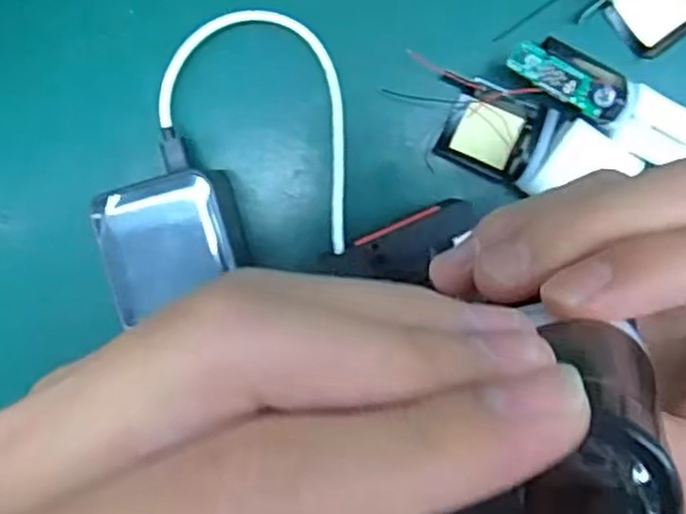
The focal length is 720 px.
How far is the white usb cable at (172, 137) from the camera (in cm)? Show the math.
Edge pixels: (207, 22), (341, 253)
Physical size ≈ 11.9 cm
Apparent size = √((341 - 207)² + (253 - 22)²) = 267 px
Distance from the camera = focal length × physical size / apparent size = 720 × 11.9 / 267 = 32.1 cm
